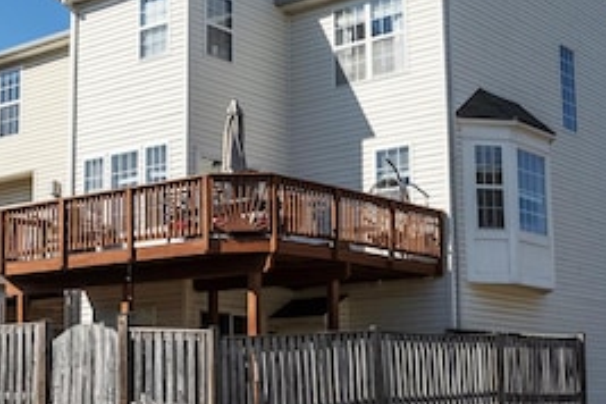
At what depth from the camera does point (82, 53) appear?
2369 cm

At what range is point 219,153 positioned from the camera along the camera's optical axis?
21.8 m

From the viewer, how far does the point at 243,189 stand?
17448 millimetres

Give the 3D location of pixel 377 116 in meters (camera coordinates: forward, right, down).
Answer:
(22.40, 1.53, -1.75)

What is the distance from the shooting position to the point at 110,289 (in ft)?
72.1

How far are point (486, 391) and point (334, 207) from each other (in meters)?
4.48

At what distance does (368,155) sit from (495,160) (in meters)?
2.57

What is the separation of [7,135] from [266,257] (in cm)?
1130

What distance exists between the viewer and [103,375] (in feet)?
37.4

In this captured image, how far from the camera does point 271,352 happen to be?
11.2m

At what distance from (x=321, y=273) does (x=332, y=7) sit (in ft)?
21.8

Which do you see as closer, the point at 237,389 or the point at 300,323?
the point at 237,389

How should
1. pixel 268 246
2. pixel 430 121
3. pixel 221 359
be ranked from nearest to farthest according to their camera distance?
pixel 221 359 → pixel 268 246 → pixel 430 121

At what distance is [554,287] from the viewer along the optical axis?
76.1 ft

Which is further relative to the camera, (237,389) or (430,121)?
(430,121)

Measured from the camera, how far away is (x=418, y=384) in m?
13.6

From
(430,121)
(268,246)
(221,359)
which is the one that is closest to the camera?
(221,359)

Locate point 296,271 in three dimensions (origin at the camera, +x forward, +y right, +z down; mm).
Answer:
(19497, -133, 1250)

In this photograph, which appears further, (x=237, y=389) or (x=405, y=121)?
(x=405, y=121)

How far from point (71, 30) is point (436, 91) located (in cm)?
841

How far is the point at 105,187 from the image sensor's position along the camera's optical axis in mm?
22851

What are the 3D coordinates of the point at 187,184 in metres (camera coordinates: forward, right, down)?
(17.56, -1.90, -0.28)

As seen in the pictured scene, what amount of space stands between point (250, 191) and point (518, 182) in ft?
22.5
